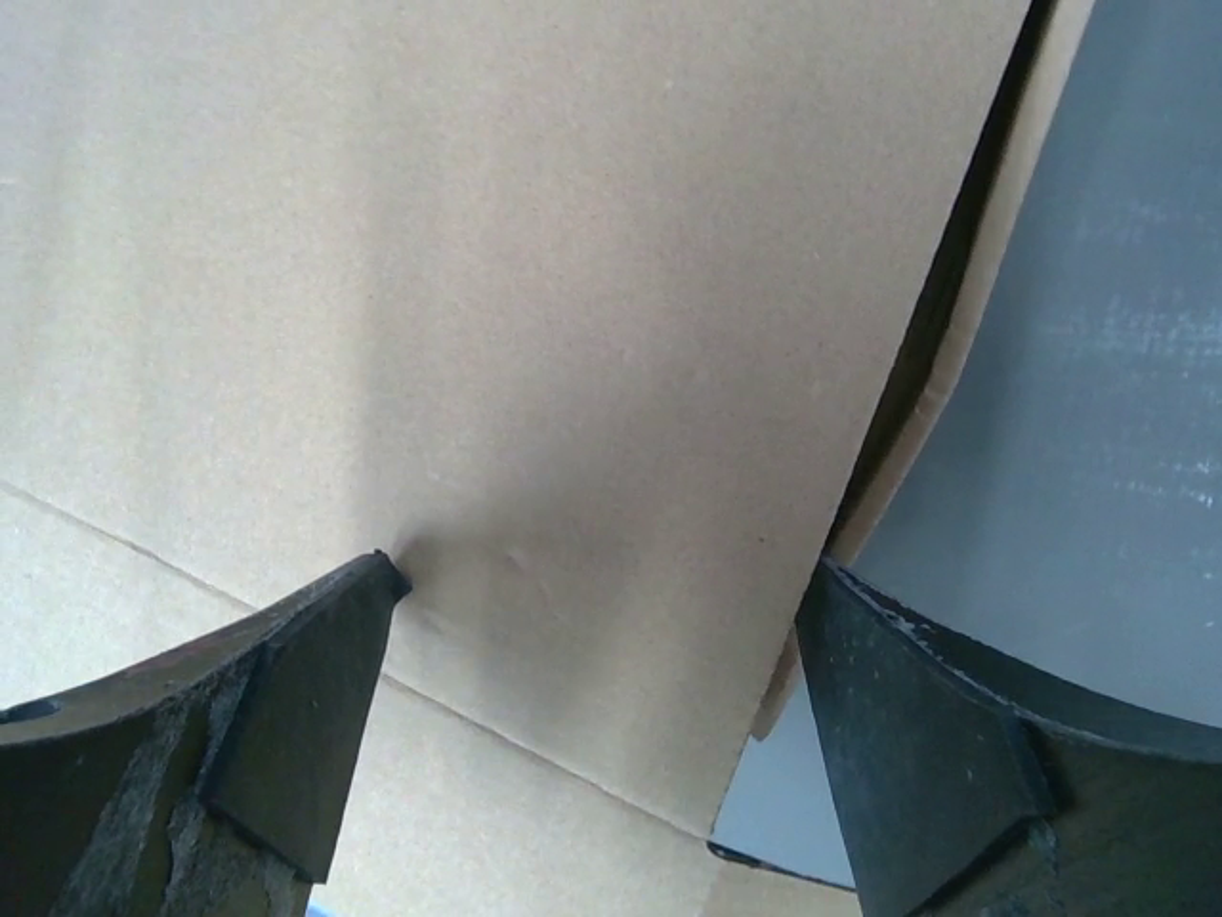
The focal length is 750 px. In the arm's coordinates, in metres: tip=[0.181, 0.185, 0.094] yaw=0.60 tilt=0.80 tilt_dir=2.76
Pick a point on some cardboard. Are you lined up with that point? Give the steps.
Cardboard: pixel (520, 297)
Where the gripper would land, going straight down: (592, 566)
Offset right in the image ≈ -0.009 m
Offset up in the image ≈ 0.053 m
Image right, in the arm's axes = (cos(yaw), sin(yaw)) = (cos(0.60), sin(0.60)) = (0.825, 0.565)
Image up, in the arm's axes = (-sin(yaw), cos(yaw)) = (-0.565, 0.825)
Move = offset right × image right + offset up × image up = -0.009 × (0.825, 0.565) + 0.053 × (-0.565, 0.825) = (-0.037, 0.039) m
Target = tip + move = (0.181, 0.185) + (-0.037, 0.039) = (0.144, 0.224) m
Distance to move = √((-0.037)² + 0.039²) = 0.054 m
Lined up (within 0.02 m)? 0.054 ≥ 0.02, so no
